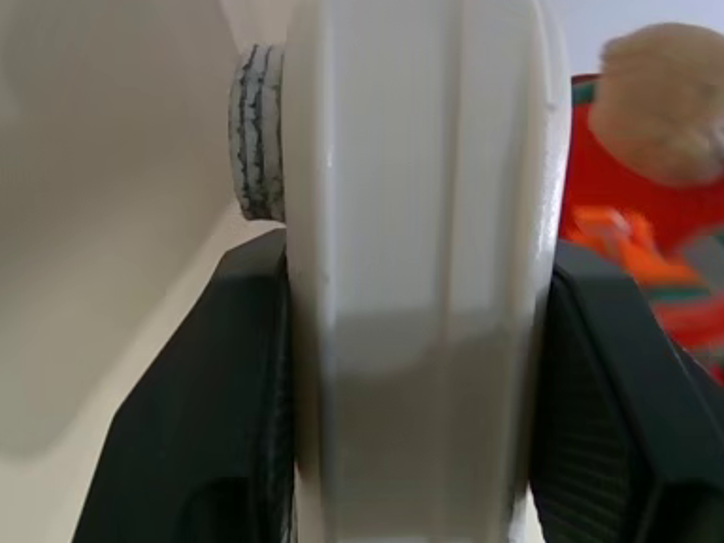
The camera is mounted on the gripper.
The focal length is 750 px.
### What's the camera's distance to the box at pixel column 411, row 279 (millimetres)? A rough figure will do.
71 mm.

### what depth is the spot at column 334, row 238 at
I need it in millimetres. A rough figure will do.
71 mm.

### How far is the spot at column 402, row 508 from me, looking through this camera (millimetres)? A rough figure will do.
84 mm.

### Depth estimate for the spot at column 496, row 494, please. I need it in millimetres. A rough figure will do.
83 mm.

